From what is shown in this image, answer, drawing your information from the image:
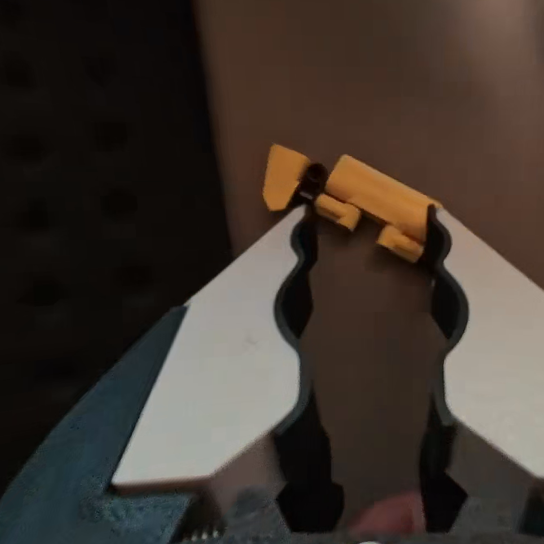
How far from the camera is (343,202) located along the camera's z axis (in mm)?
155

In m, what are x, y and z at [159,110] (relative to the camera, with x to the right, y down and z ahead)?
(-0.031, -0.051, 0.152)

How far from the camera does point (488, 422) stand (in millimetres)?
64

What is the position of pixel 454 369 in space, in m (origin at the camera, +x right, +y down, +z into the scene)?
(0.032, 0.017, 0.074)

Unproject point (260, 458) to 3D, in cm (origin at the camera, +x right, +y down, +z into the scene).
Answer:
(0.0, 2.7, 7.0)

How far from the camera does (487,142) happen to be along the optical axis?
0.157 meters

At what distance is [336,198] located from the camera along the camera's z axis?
0.155 m

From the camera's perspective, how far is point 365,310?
0.157 meters

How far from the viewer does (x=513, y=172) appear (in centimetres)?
15.5

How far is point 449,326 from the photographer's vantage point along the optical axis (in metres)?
0.098

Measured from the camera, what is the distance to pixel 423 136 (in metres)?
0.160

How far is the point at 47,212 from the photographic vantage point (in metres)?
0.149
